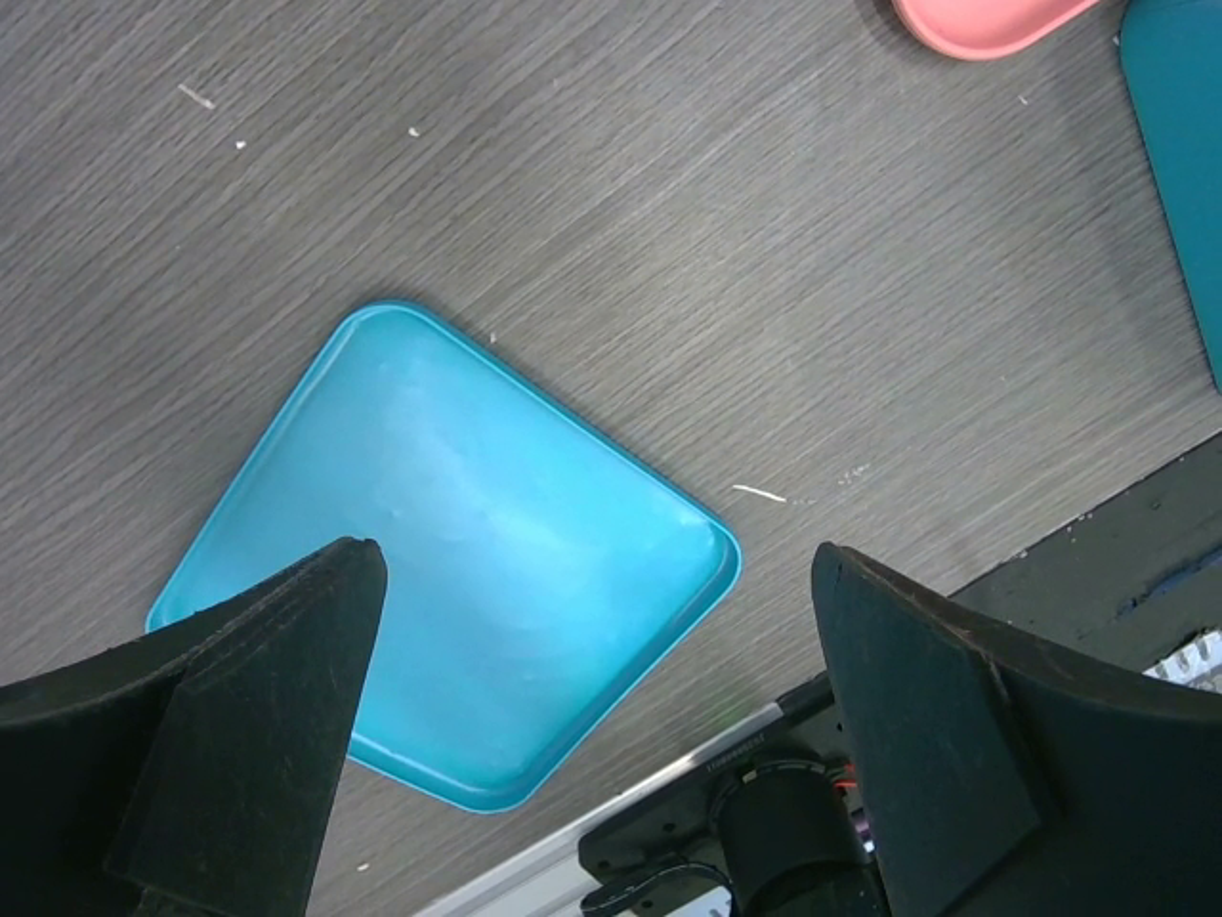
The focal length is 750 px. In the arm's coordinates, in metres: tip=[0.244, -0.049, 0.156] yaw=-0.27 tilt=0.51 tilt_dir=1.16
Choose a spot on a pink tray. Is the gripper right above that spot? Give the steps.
Pink tray: pixel (969, 29)
Spot straight below the gripper: (570, 371)
Error right in the image ~ 0.132 m
Error up in the image ~ 0.114 m
Image right, in the arm's axes = (cos(yaw), sin(yaw)) = (cos(-0.27), sin(-0.27)) = (0.964, -0.267)
Image up, in the arm's axes = (-sin(yaw), cos(yaw)) = (0.267, 0.964)
Move = error right * image right + error up * image up = 0.132 * (0.964, -0.267) + 0.114 * (0.267, 0.964) = (0.158, 0.075) m
New position = tip + move = (0.244, -0.049) + (0.158, 0.075) = (0.402, 0.026) m
Distance to move = sqrt(0.158**2 + 0.075**2) = 0.175 m
Lined up (within 0.02 m)? 0.175 >= 0.02, so no
